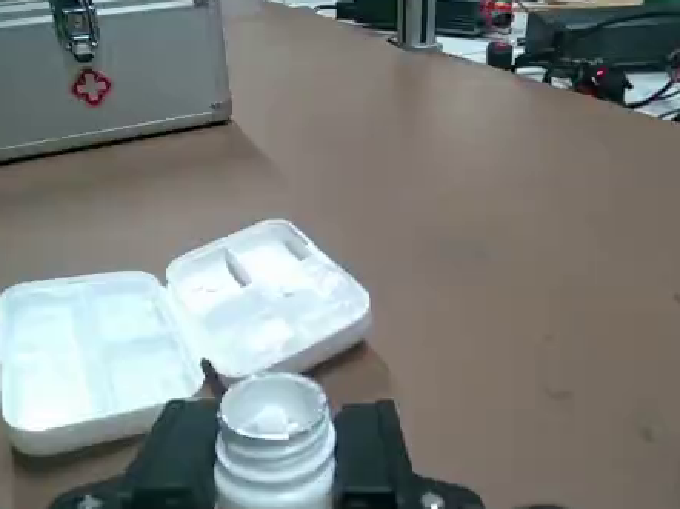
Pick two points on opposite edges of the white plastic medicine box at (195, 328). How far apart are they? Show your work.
Physical span ~ 15.2 cm
Opposite edges: (1, 378), (362, 286)
Span in pixels = sqrt((362 - 1)**2 + (378 - 286)**2) = 373 px
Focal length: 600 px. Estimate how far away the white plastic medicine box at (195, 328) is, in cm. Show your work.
Distance from the camera = focal length * physical span / span in pixels = 600 * 15.2 / 373 = 24.5 cm
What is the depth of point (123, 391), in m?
0.236
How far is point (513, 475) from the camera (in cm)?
21.0
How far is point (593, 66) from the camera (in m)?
0.638
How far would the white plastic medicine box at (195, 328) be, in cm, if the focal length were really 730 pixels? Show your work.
Distance from the camera = focal length * physical span / span in pixels = 730 * 15.2 / 373 = 29.7 cm
